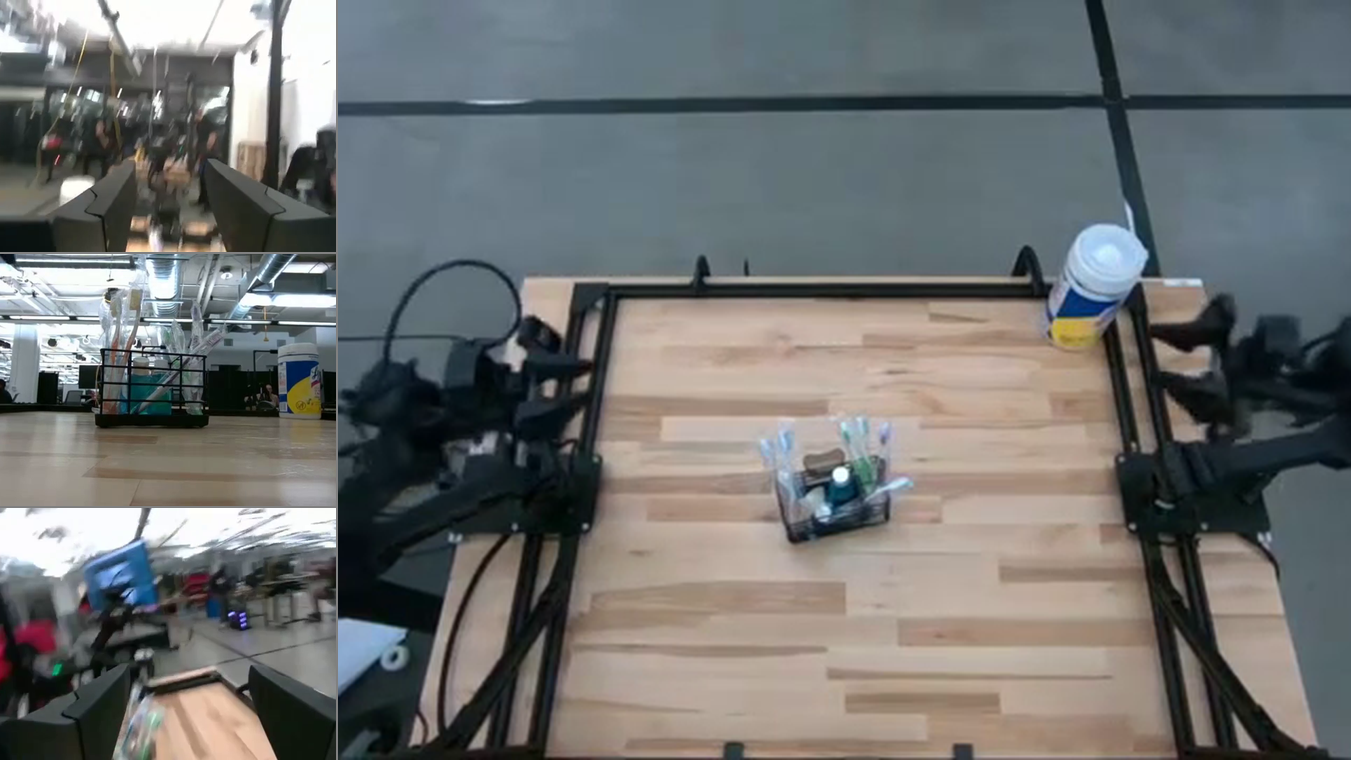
the table @ <196, 228> camera distance (m) = 0.89
distance camera to the surface at <46, 84> (m) = 4.70
the surface at <219, 62> camera depth (m) = 5.08
far object the surface at <54, 221> vs the surface at <114, 230> = surface at <114, 230>
closer to viewer the surface at <84, 101> vs the surface at <242, 221> = surface at <242, 221>
